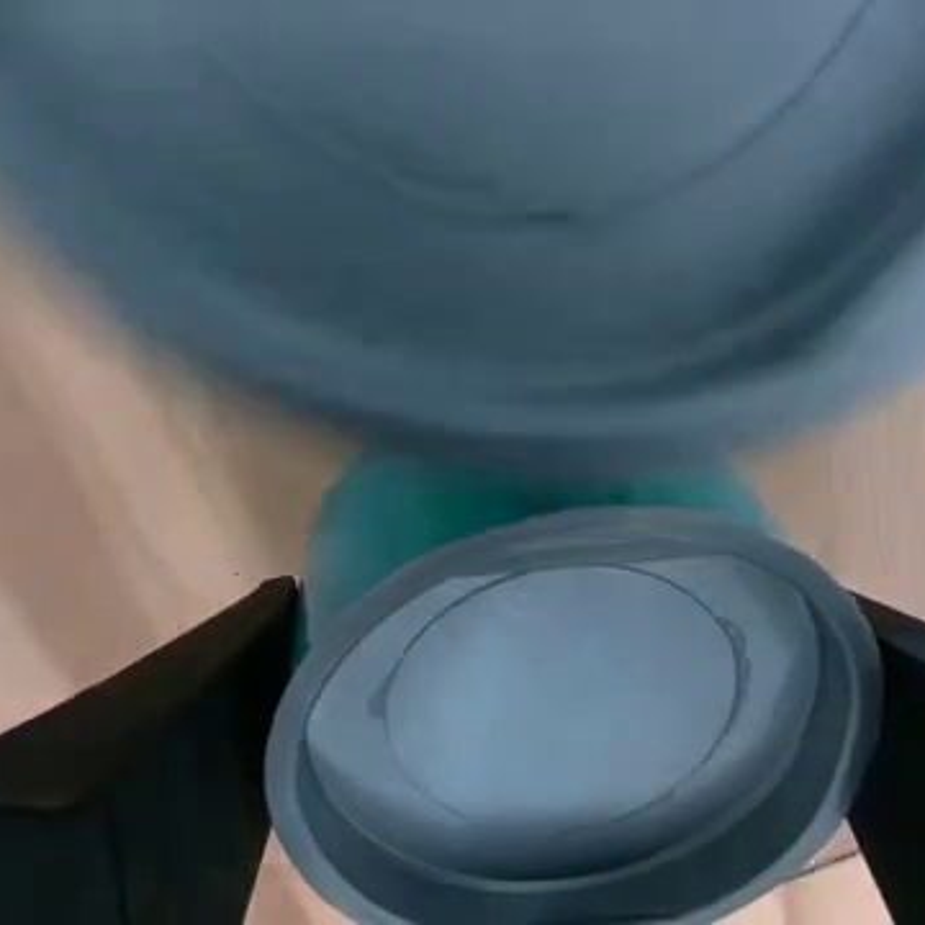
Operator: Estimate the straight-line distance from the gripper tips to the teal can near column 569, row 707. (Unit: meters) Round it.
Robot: 0.02 meters
